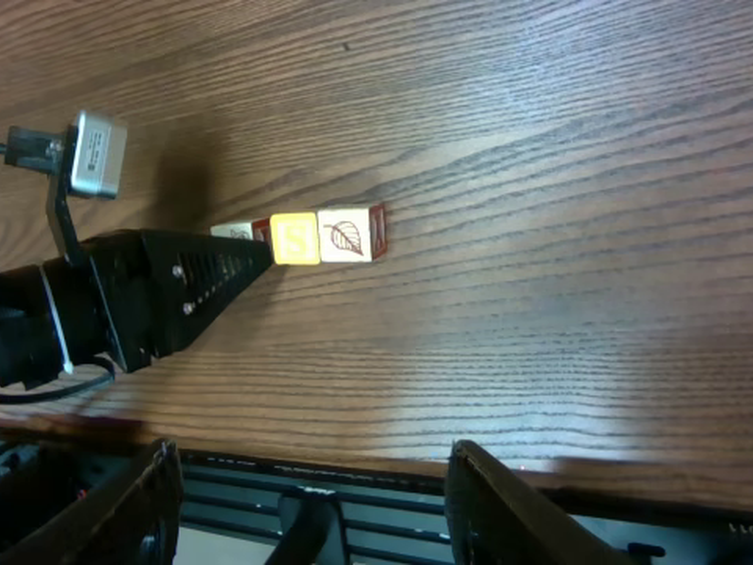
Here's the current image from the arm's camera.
The side-to-side move that centers the gripper on the leaf drawing at pixel (344, 236) is 17 millimetres to the right.
The yellow block at pixel (292, 226) sits 211 millimetres from the gripper's fingertips.
To be level with the leaf drawing at pixel (344, 236), the gripper must still advance 195 millimetres.
